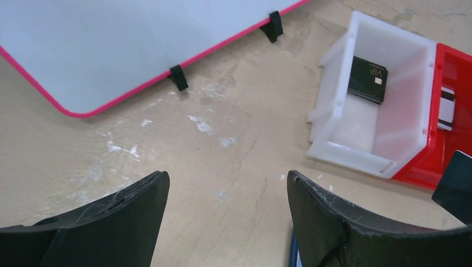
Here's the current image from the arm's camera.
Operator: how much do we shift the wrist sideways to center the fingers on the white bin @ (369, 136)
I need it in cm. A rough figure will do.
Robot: right: 20 cm
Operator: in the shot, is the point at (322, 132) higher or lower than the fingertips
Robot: higher
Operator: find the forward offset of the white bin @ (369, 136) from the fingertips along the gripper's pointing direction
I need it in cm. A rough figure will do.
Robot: 15 cm
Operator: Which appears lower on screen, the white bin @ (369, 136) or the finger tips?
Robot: the finger tips
